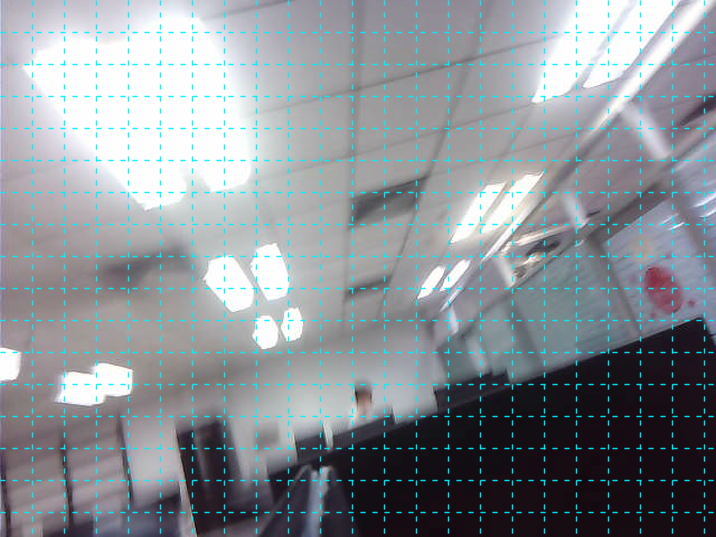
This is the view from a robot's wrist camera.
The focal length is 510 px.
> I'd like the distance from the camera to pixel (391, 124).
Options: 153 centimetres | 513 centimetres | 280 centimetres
280 centimetres
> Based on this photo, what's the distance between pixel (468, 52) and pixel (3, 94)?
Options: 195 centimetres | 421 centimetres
195 centimetres
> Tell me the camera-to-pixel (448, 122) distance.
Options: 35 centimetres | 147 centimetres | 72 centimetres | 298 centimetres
298 centimetres
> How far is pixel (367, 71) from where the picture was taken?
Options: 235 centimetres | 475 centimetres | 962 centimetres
235 centimetres
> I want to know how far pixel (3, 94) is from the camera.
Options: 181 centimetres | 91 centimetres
181 centimetres
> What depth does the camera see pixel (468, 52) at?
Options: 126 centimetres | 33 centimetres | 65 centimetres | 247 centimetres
247 centimetres
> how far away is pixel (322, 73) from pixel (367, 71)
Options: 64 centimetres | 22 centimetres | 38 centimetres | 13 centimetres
22 centimetres
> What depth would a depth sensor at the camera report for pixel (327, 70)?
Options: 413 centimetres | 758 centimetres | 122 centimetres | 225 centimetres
225 centimetres
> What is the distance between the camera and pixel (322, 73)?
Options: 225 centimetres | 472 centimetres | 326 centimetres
225 centimetres
